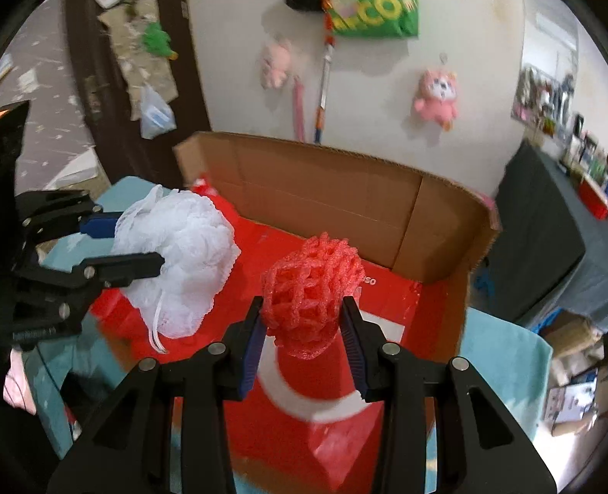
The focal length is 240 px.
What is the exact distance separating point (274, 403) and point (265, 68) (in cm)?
123.4

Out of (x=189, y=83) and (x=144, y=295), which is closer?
(x=144, y=295)

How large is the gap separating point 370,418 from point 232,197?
1.050ft

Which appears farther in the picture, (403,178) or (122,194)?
(122,194)

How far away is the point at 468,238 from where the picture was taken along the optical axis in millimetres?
188

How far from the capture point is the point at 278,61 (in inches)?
33.02

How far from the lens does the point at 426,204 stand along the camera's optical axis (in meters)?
0.192

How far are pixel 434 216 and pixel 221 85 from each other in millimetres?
1526

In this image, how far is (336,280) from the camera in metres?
0.109

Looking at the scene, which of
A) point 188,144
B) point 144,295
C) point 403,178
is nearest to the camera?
point 144,295

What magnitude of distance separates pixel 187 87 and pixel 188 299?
1.593m

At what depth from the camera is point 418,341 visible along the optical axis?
20.9cm

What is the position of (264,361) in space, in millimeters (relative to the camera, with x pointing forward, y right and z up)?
(208, -38, -110)

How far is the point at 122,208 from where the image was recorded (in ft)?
1.301

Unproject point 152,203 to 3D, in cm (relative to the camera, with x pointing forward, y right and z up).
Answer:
(11.5, -8.7, 2.5)

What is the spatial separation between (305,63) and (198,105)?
2.736ft

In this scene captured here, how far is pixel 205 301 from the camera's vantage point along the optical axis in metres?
0.127

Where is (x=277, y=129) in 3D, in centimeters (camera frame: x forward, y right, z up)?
(125.7, -15.3, 67.9)

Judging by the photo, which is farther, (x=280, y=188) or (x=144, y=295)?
(x=280, y=188)

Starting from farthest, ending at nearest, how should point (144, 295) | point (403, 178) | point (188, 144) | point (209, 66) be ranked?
point (209, 66) → point (188, 144) → point (403, 178) → point (144, 295)

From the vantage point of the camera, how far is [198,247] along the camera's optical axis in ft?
0.365

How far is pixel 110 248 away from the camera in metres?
0.325

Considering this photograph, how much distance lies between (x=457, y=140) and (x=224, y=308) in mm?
1071
